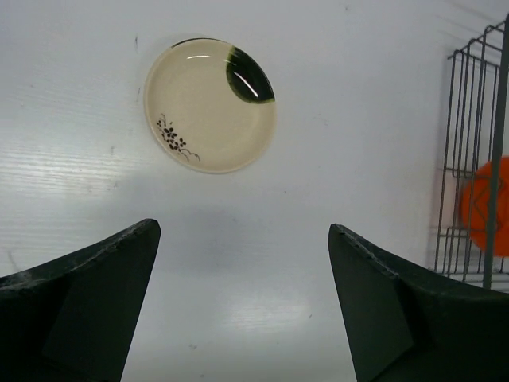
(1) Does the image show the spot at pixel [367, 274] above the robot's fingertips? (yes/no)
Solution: No.
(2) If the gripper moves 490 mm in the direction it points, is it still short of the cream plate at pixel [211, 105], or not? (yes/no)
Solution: no
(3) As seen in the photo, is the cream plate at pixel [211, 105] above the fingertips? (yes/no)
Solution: Yes.
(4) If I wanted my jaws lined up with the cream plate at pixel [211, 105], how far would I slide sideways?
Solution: Close to 47 mm left.
